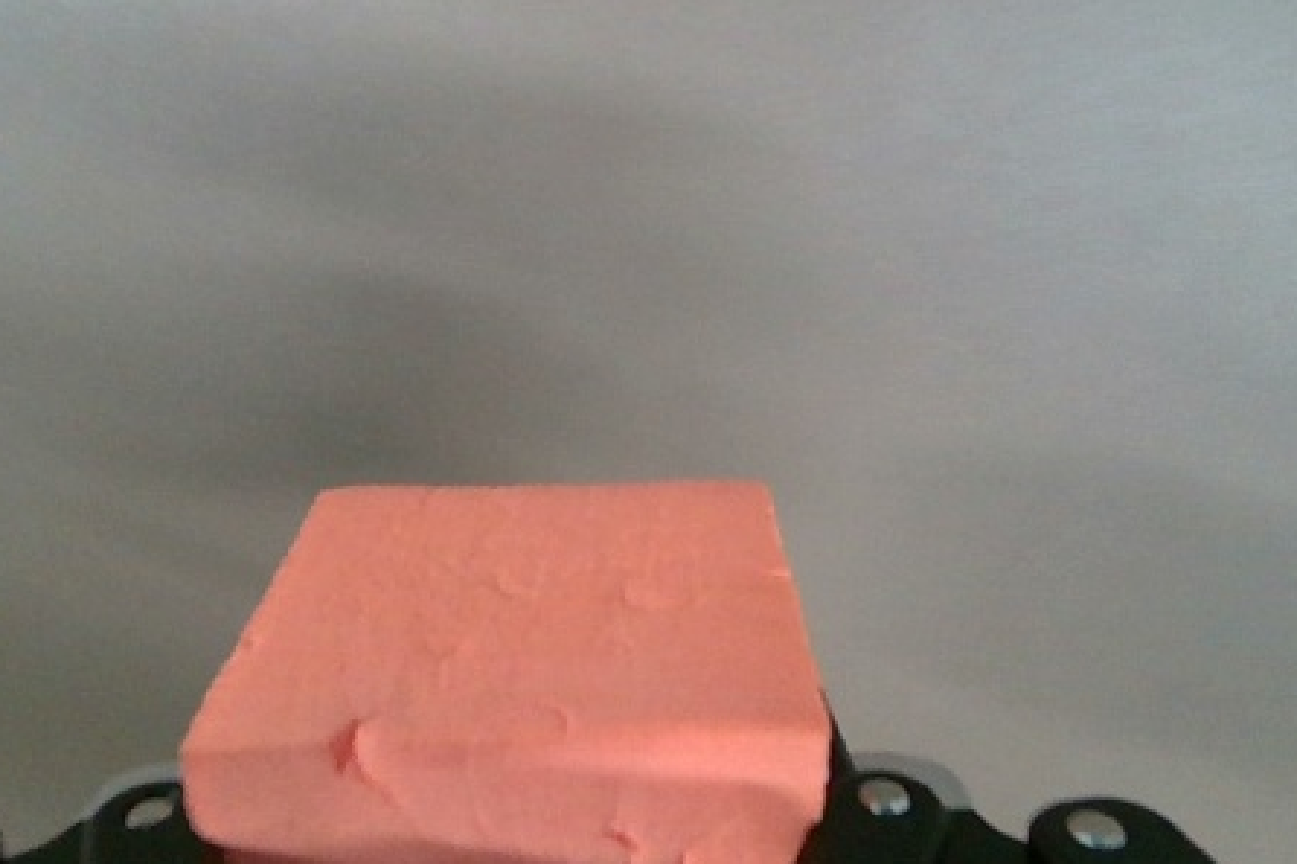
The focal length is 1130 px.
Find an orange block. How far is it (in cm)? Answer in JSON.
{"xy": [507, 731], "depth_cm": 10.0}
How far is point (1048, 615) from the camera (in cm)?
31.7
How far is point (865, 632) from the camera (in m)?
0.325
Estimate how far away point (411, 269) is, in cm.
32.9
